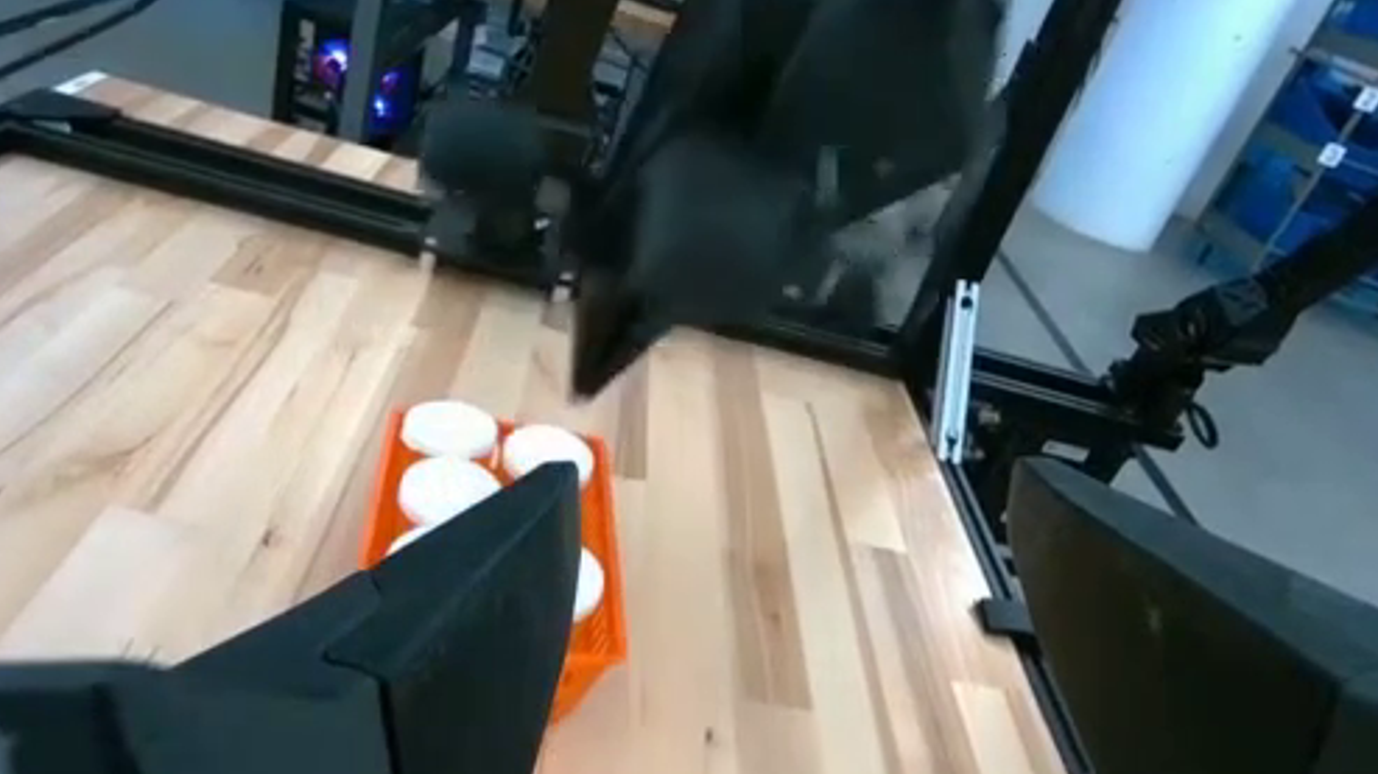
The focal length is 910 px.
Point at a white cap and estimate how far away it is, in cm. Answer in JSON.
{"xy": [445, 484], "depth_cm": 41.2}
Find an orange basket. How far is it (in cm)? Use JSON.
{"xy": [599, 632], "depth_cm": 38.6}
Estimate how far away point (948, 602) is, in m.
0.568
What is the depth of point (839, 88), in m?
0.245
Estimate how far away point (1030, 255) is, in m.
4.848
